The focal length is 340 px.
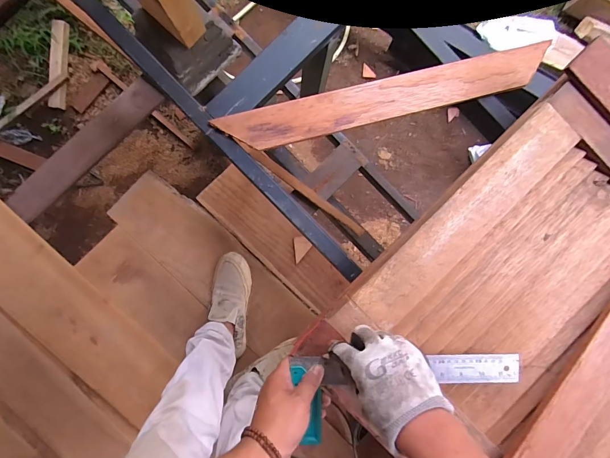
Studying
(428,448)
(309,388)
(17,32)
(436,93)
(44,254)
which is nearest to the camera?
(428,448)

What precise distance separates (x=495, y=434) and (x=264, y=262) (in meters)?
0.64

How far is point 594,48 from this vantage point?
439 millimetres

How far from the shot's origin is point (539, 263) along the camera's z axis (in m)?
0.47

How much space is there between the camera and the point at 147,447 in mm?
478

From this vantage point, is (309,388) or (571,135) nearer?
(309,388)

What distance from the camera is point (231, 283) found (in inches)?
33.63

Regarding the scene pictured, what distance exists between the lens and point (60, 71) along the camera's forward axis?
1543mm

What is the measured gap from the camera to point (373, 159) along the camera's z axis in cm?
166.2

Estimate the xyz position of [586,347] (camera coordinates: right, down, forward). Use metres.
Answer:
(0.375, 0.158, 0.452)

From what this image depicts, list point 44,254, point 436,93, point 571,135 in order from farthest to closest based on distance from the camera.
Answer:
1. point 44,254
2. point 436,93
3. point 571,135

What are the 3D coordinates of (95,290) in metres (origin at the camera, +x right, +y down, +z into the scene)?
(-0.557, 0.162, 0.899)

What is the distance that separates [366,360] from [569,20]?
1810mm

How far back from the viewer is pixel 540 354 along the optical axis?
1.561ft

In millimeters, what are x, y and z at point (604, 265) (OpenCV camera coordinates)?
(416, 50, 471)

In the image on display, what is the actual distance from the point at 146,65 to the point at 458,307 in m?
0.60

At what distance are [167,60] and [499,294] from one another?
2.717ft

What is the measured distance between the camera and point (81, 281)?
89.3 centimetres

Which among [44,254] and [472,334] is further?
[44,254]

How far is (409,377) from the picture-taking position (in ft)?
1.08

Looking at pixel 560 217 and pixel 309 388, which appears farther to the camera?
pixel 560 217

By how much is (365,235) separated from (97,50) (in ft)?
4.95

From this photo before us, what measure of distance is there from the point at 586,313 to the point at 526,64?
39.1 cm
